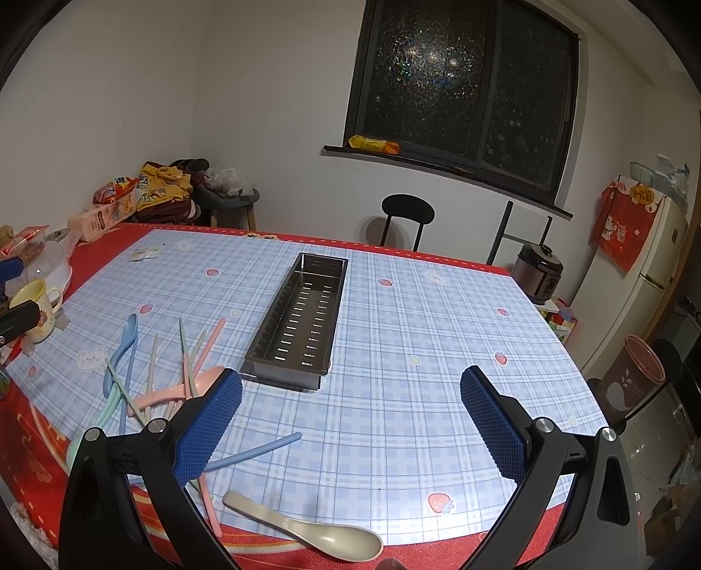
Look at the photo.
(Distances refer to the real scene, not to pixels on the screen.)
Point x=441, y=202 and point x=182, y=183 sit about 125.3 cm from each other.
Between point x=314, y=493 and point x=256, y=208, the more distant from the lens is point x=256, y=208.
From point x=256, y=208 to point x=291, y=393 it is 126.5 cm.
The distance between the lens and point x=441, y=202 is 131.2 cm.
